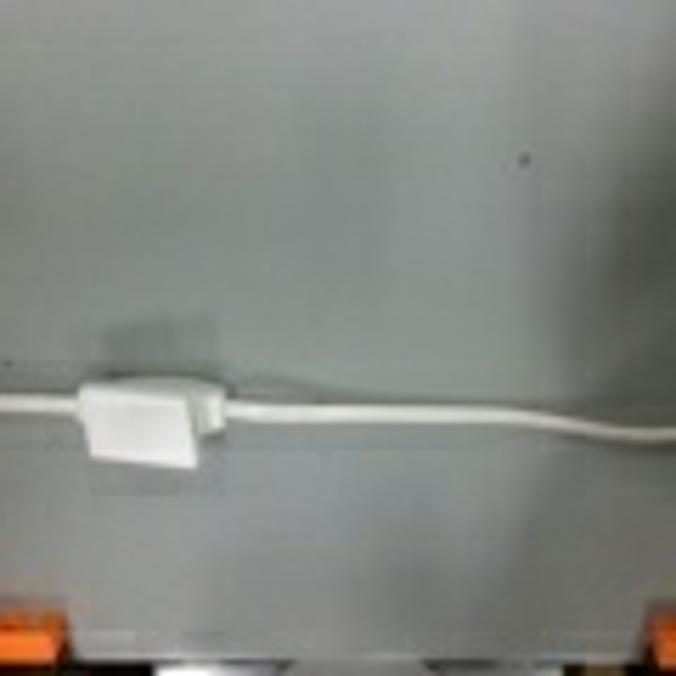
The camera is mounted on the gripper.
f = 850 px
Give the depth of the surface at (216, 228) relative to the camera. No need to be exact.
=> Its depth is about 326 mm.
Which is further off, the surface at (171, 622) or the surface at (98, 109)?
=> Farther: the surface at (171, 622)
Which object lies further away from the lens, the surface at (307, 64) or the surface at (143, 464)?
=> The surface at (143, 464), by depth.
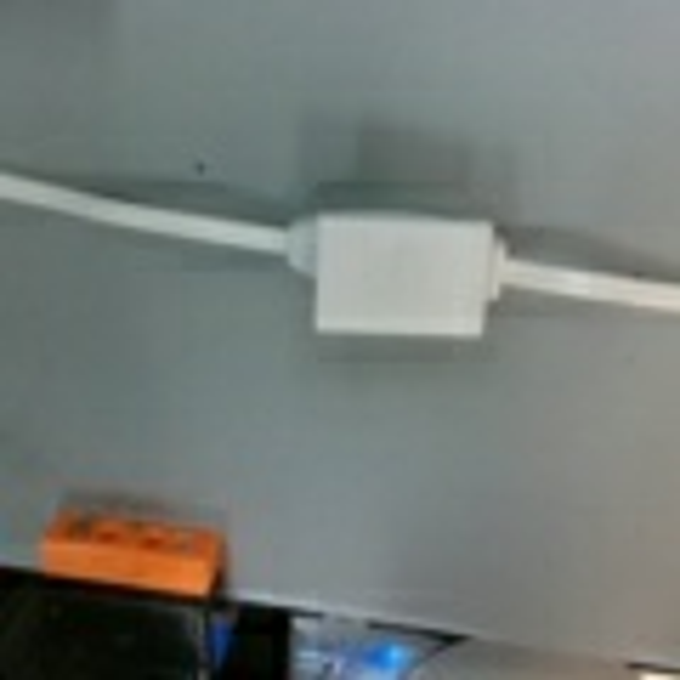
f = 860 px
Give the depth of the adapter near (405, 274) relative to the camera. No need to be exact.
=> Its depth is about 215 mm.
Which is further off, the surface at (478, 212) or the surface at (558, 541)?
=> Farther: the surface at (558, 541)
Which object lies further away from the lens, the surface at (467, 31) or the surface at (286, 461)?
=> The surface at (286, 461), by depth.
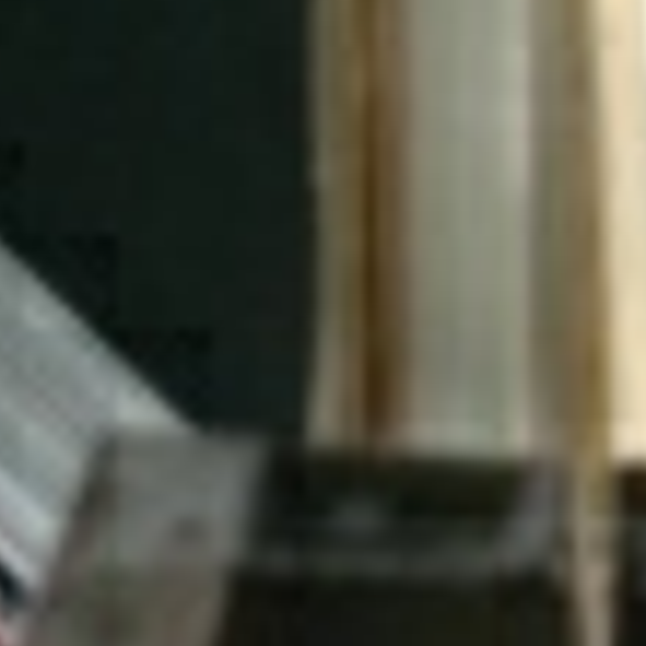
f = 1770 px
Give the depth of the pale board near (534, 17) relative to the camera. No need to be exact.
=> Its depth is about 63 mm.
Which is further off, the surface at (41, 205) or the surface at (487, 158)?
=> Farther: the surface at (41, 205)
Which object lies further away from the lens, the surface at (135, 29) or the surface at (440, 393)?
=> The surface at (135, 29), by depth.
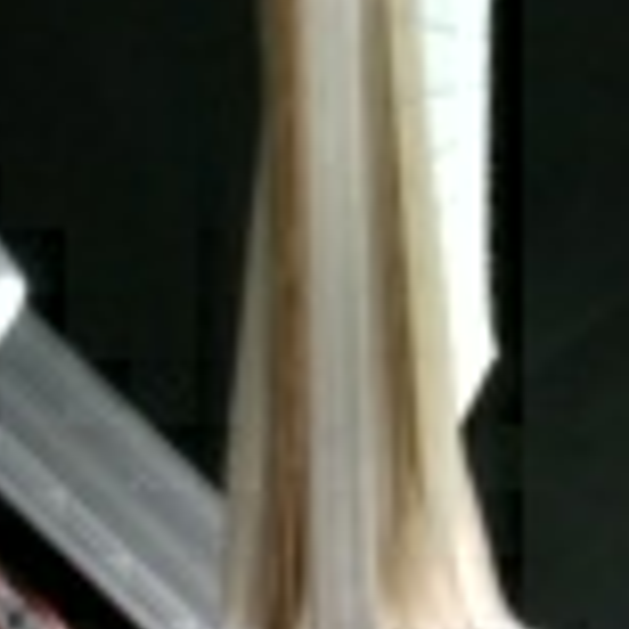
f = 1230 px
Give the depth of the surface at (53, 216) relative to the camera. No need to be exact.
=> Its depth is about 674 mm.
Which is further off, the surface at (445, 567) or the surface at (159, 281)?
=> Farther: the surface at (159, 281)
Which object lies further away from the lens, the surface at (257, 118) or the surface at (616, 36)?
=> The surface at (257, 118), by depth.
